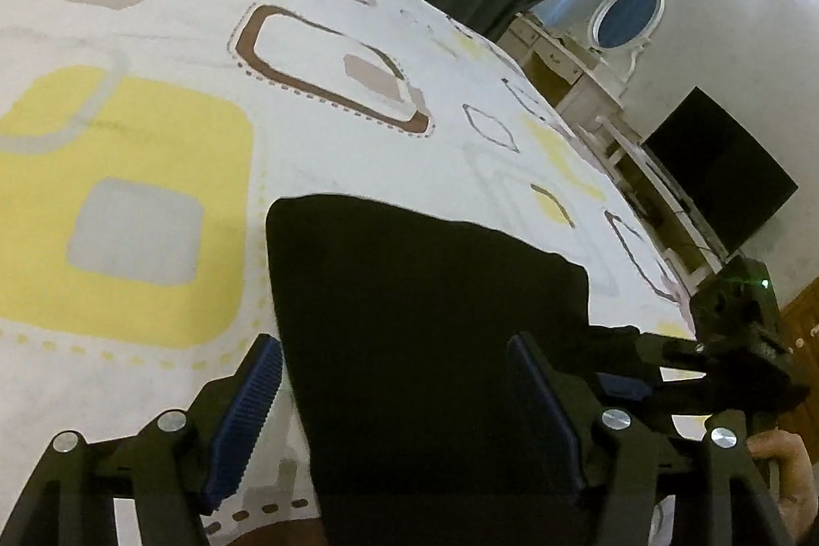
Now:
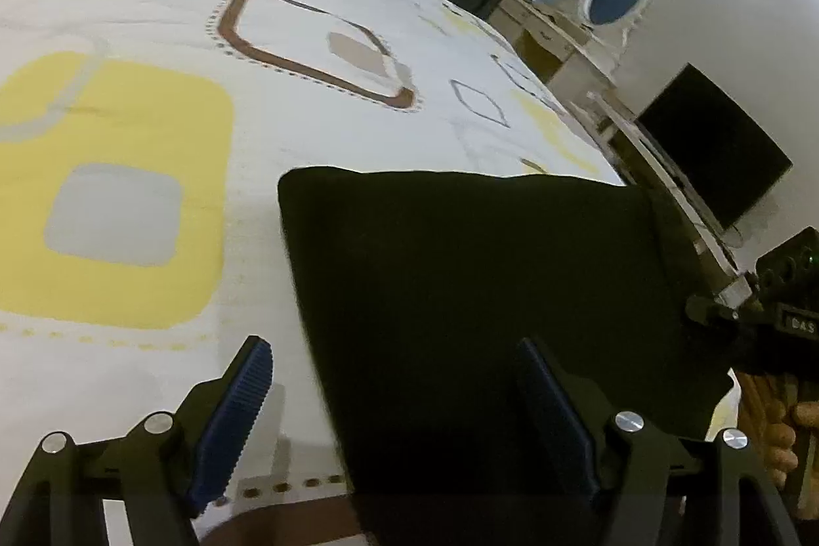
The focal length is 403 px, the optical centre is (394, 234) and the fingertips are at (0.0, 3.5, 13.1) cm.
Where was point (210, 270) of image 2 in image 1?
[232, 292]
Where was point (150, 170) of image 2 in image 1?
[172, 190]
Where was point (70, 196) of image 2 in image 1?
[92, 212]
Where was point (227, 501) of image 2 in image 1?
[235, 518]
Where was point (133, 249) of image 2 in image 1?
[156, 268]
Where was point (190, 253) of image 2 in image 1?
[212, 274]
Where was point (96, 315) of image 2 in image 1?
[118, 333]
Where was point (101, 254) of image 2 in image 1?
[124, 271]
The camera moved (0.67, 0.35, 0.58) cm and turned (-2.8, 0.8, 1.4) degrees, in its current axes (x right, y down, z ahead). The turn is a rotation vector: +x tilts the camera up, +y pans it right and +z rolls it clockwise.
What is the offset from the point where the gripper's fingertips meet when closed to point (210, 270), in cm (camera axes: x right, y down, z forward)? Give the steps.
Match in image 1: (232, 292)
Lens distortion: too large to triangulate
Depth by eye ≈ 17.9 cm
Right of the camera ≈ -8.8 cm
Down from the camera ≈ 1.8 cm
Offset = (right, down, depth) − fingertips = (-8.8, 1.8, 17.9) − (0.0, 3.5, 13.1) = (-8.8, -1.7, 4.8) cm
Between the fingers? no
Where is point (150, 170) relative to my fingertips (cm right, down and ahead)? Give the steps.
Match in image 1: (172, 190)
Lens distortion: too large to triangulate
Depth by eye ≈ 19.3 cm
Right of the camera ≈ -13.6 cm
Down from the camera ≈ -3.5 cm
Offset = (right, down, depth) − fingertips = (-13.6, -3.5, 19.3) − (0.0, 3.5, 13.1) = (-13.6, -7.0, 6.2) cm
Between the fingers? no
